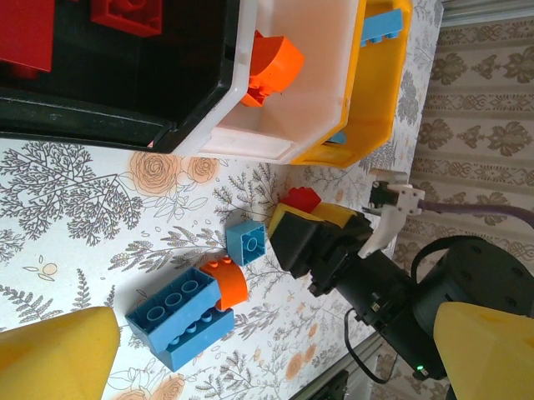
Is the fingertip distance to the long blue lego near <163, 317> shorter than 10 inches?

Yes.

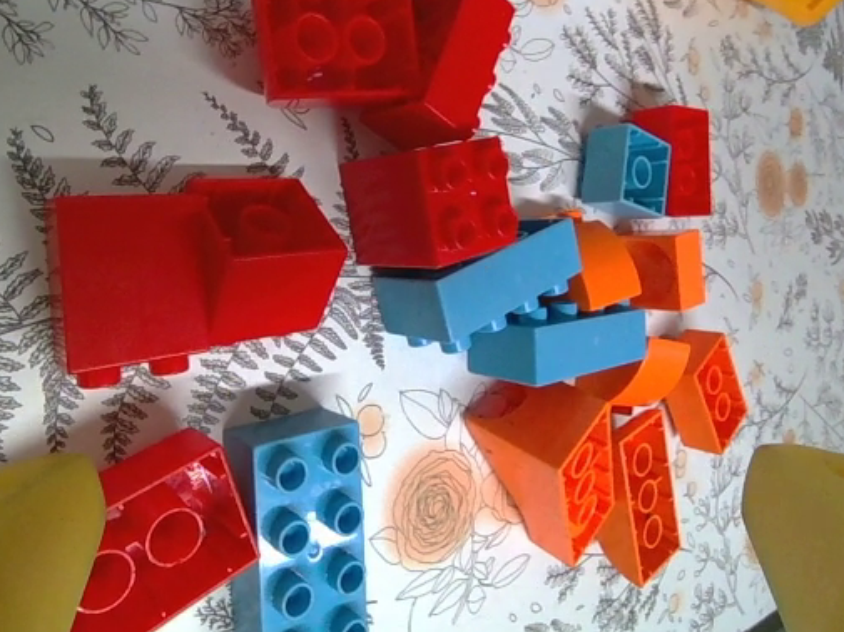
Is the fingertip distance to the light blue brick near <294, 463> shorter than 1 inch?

No.

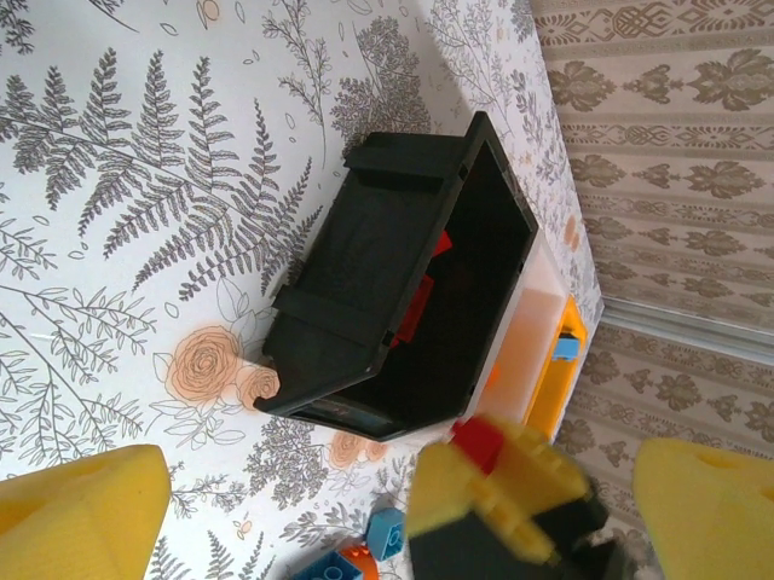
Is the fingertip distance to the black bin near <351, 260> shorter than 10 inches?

Yes.

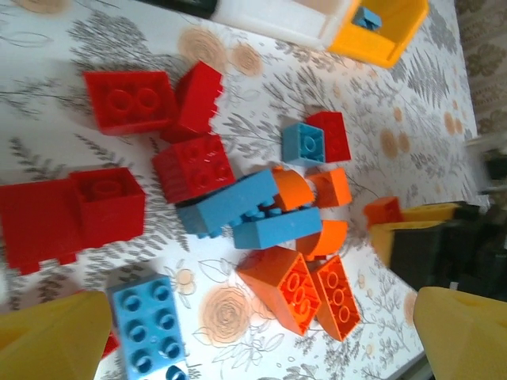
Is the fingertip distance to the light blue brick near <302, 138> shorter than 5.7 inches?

No.

